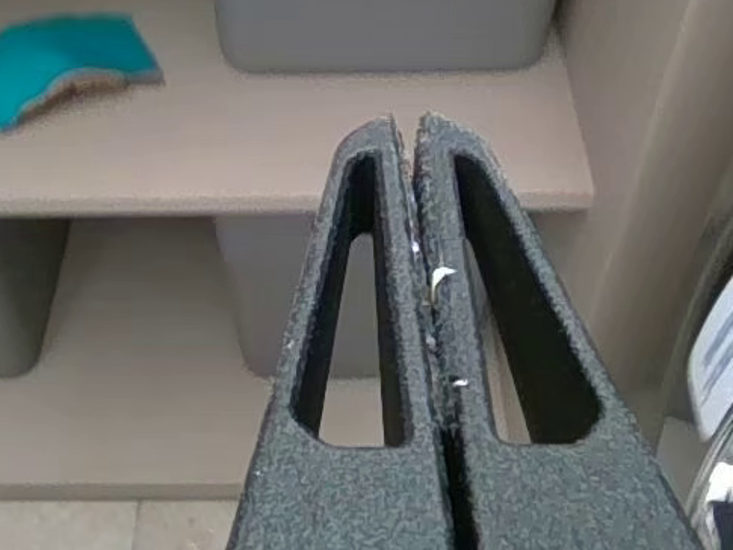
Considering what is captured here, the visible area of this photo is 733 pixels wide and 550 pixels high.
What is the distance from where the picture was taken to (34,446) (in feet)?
3.192

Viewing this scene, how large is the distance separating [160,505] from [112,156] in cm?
45.0

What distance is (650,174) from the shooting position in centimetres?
53.9

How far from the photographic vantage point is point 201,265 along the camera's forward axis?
1.095m

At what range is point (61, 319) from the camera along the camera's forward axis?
105.5cm

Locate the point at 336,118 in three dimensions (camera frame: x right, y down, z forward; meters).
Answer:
(-0.022, -0.109, 0.672)

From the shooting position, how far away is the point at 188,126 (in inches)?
26.25

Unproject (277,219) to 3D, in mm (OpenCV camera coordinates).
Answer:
(-73, -46, 787)

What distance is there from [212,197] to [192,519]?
0.449m

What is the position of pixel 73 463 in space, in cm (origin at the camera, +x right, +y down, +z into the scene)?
(-28.7, 18.2, 96.4)

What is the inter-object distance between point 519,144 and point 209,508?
1.693 ft

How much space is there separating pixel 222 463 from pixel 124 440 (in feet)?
0.335

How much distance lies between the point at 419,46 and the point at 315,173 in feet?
0.392

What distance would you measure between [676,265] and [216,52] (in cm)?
35.6

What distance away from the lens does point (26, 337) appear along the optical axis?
0.976m

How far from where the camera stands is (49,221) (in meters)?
1.039

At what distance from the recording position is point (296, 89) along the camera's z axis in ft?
2.258

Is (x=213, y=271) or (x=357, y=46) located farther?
(x=213, y=271)

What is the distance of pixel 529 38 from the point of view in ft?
2.197
